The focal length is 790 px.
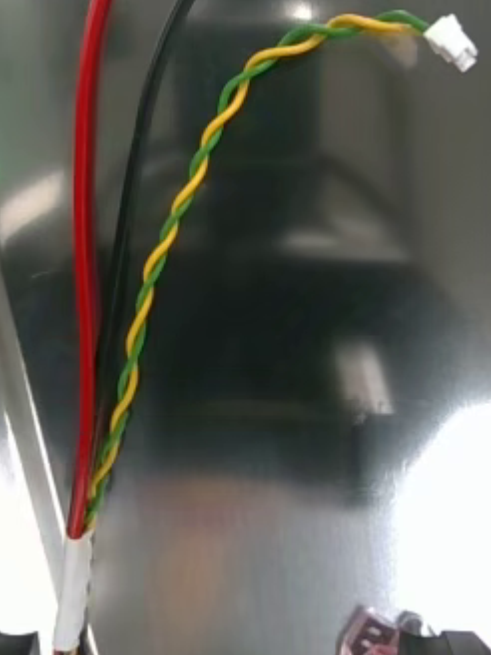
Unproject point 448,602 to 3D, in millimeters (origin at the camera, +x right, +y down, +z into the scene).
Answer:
(34, 46, 137)

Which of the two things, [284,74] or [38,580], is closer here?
[284,74]

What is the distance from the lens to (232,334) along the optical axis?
4.79 inches

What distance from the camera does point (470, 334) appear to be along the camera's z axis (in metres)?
0.121

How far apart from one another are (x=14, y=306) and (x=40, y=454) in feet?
0.083

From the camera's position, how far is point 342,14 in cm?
10.6

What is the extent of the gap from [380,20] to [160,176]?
0.038 meters

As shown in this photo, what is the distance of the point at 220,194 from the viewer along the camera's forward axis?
11.5 centimetres

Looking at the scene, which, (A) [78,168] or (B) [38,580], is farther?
(B) [38,580]

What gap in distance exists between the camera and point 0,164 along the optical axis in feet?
0.371

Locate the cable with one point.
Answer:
(84, 454)

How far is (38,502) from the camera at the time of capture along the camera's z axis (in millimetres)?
131

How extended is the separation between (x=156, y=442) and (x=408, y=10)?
7.5cm

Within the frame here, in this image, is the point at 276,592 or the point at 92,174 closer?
the point at 92,174

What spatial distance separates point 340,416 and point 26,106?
6.7 cm

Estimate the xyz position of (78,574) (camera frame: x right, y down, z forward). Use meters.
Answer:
(-0.028, 0.041, 0.134)

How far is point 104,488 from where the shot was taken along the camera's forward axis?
0.129 meters

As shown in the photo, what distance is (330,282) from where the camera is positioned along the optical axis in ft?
0.390
